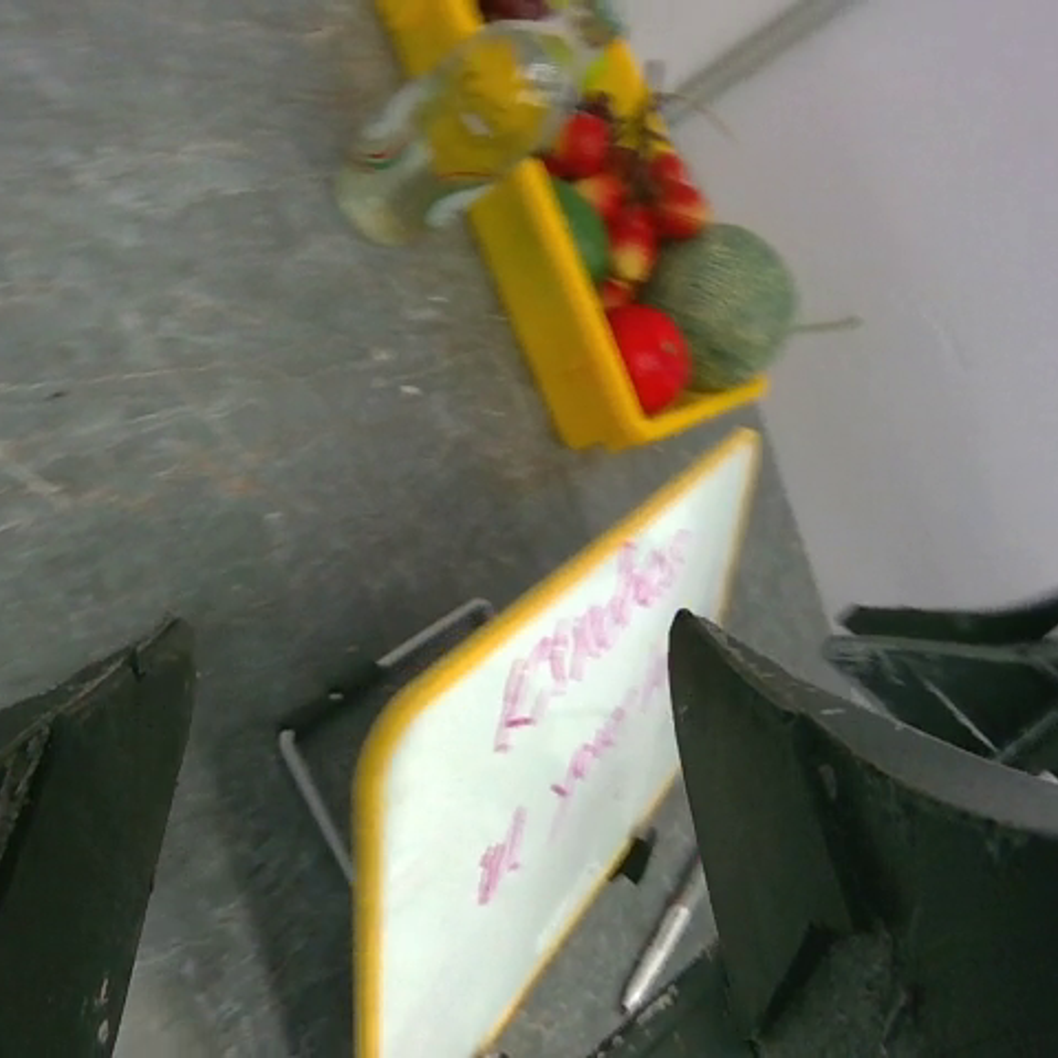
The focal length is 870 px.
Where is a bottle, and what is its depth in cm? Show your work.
Pixel: (455, 131)
Edges: (442, 62), (519, 159)
Span in the image = √((519 − 442)² + (159 − 62)²) = 124 px
Actual span ≈ 6.1 cm
Distance from the camera = focal length × actual span ÷ span in the image = 870 × 6.1 ÷ 124 = 42.8 cm
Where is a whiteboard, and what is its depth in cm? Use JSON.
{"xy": [512, 770], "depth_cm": 28.5}
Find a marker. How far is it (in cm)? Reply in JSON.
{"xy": [644, 979], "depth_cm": 46.8}
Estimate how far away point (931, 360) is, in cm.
77.7
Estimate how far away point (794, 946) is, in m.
0.097
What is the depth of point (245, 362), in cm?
39.6
